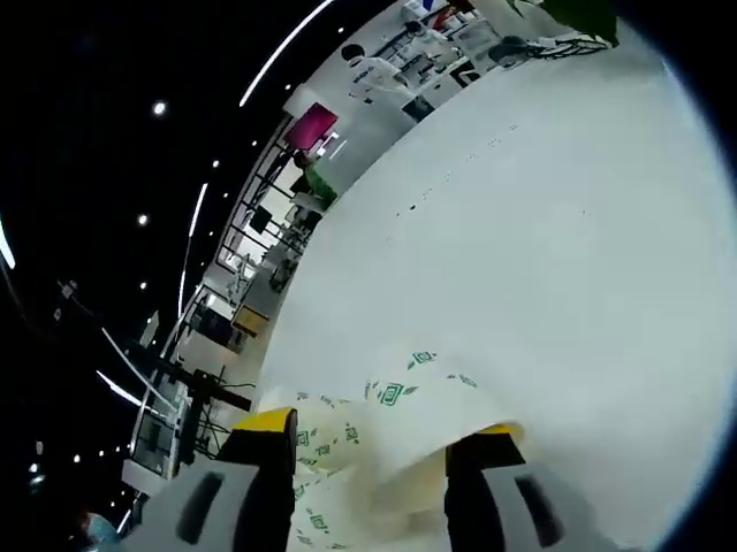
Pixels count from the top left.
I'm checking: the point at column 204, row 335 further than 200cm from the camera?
Yes.
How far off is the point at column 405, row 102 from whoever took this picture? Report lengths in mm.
The point at column 405, row 102 lies at roughly 1455mm from the camera.
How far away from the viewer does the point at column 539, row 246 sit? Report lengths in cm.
The depth of the point at column 539, row 246 is 14.4cm.
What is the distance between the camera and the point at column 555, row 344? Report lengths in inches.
The distance between the lens and the point at column 555, row 344 is 4.1in.
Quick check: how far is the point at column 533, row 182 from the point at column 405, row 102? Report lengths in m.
The distance from the point at column 533, row 182 to the point at column 405, row 102 is 1.908m.
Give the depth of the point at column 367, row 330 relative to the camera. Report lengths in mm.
The distance between the lens and the point at column 367, row 330 is 270mm.
